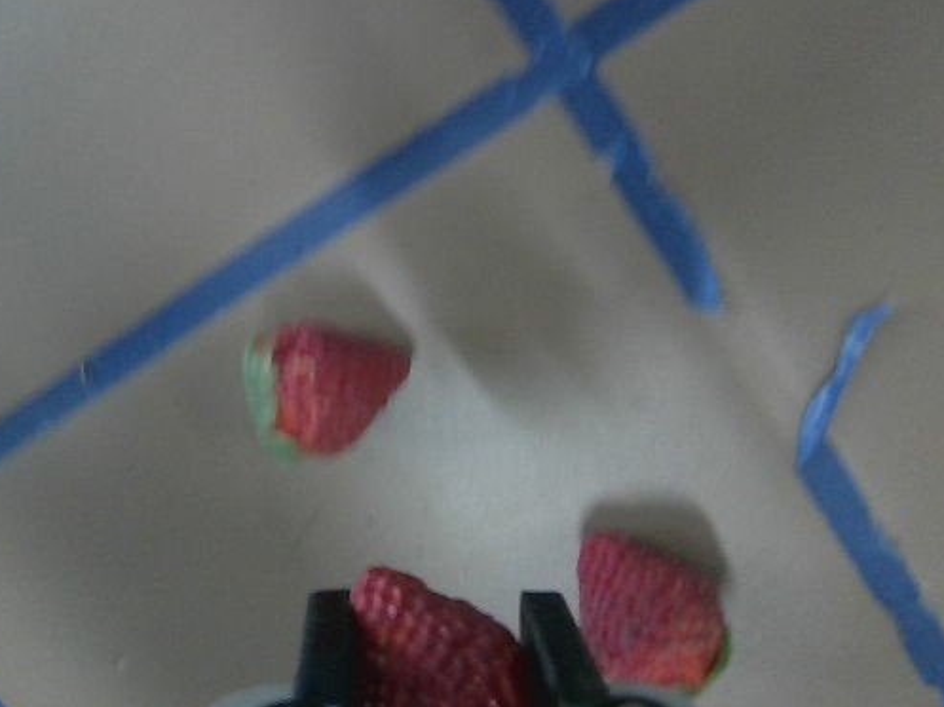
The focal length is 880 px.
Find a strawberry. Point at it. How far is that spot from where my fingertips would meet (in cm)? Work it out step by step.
Where the fingertips would meet: pixel (436, 647), depth: about 16.0 cm
Strawberry: pixel (434, 677), depth: about 14.1 cm
Ahead = object depth - fingertip depth = 14.1 - 16.0 = -1.9 cm
Right of the fingertips: about -0.2 cm
Down from the fingertips: about -0.2 cm
Straight-line distance = sqrt(ahead^2 + right^2 + down^2) = sqrt((-1.9)^2 + (-0.2)^2 + (-0.2)^2) = 1.9 cm
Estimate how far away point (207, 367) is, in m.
0.22
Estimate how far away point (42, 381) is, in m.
0.23
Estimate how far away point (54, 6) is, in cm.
19.7
